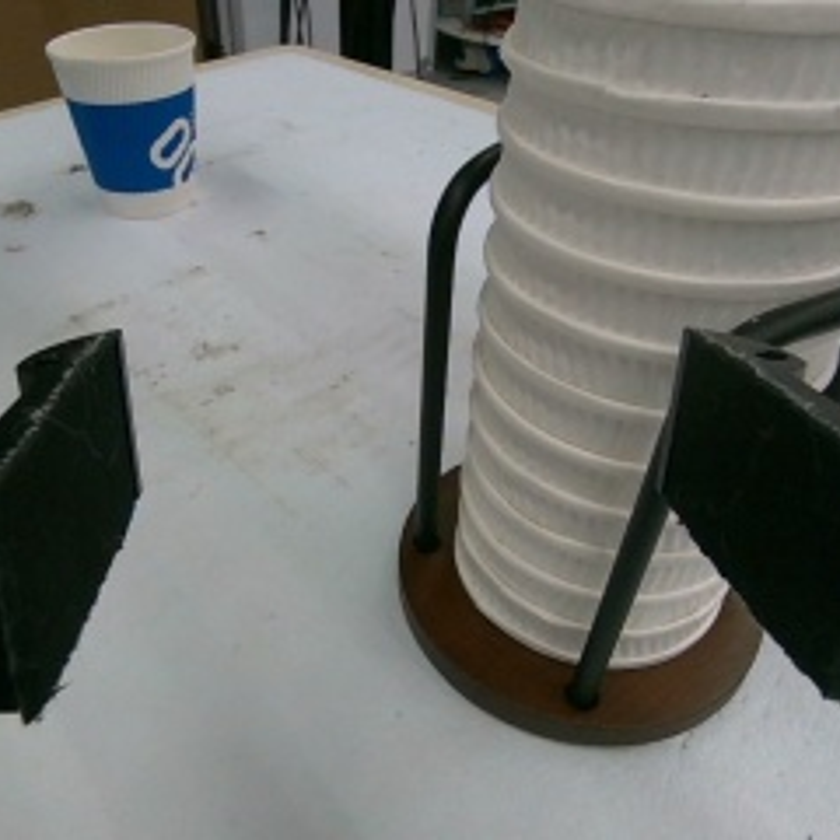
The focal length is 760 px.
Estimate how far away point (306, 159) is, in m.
0.52
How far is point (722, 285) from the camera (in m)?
0.13
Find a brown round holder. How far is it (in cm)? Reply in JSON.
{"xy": [663, 698], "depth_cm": 19.5}
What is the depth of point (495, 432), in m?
0.18
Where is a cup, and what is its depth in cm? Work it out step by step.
Pixel: (120, 61)
Opposite edges: (75, 119), (194, 119)
Size in the image = 194 - 75 = 119 px
Physical size ≈ 6.5 cm
Distance from the camera = focal length * physical size / size in the image = 760 * 6.5 / 119 = 41.5 cm
